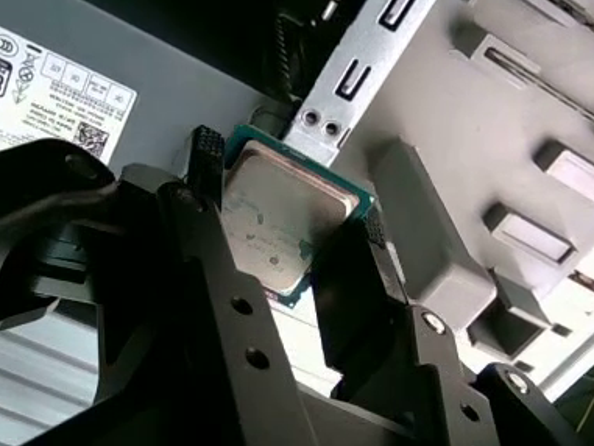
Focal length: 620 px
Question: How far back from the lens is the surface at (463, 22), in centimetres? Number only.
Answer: 33.9

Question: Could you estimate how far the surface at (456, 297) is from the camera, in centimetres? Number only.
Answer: 25.3

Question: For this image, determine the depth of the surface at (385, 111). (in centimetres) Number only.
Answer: 36.1

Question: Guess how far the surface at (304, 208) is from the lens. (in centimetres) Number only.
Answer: 14.5

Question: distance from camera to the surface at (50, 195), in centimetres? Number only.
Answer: 9.4

